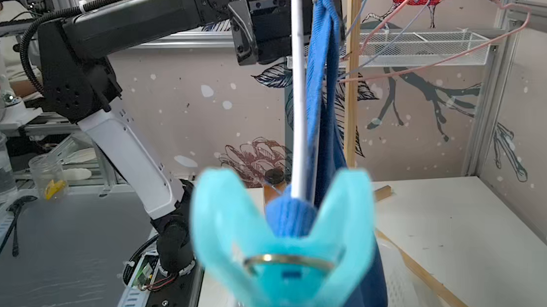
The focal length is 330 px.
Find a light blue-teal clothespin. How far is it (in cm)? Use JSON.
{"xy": [235, 239], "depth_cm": 6.1}
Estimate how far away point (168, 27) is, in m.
0.442
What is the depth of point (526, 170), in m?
0.799
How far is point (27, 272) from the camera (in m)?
0.649
